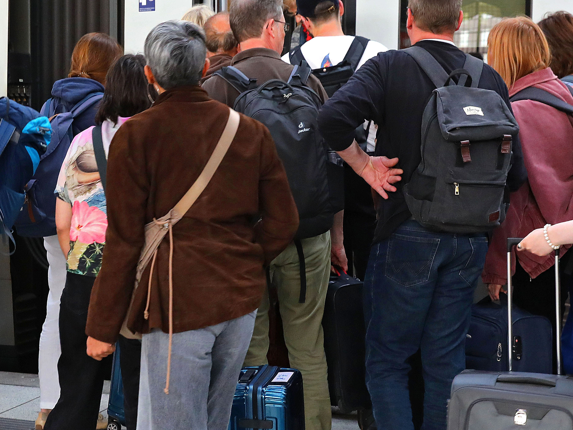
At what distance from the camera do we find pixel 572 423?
3586 millimetres

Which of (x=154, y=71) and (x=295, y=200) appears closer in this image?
(x=154, y=71)

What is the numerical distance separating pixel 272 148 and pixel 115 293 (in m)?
0.63

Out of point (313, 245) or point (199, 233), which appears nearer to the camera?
point (199, 233)

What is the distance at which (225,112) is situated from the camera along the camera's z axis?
11.4 feet

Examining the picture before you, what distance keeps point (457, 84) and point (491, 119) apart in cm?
19

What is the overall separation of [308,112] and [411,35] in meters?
0.49

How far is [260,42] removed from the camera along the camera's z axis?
4.62 m

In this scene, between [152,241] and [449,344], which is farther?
[449,344]

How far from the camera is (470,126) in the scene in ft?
13.1

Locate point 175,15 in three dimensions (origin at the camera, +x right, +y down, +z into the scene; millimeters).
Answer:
(-564, -1013, 6068)

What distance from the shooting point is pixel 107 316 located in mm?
3428

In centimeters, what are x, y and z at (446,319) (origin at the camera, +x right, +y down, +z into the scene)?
(55, 36, 423)

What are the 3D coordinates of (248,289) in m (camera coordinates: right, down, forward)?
(-0.11, 0.22, 3.50)

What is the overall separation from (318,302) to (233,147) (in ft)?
4.36

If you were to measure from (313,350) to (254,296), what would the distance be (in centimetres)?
119

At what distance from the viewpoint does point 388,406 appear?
4.30 m

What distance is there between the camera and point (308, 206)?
4.32 metres

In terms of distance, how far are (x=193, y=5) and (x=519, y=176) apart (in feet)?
7.70

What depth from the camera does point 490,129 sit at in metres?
4.01

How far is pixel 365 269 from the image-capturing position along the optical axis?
5216 millimetres
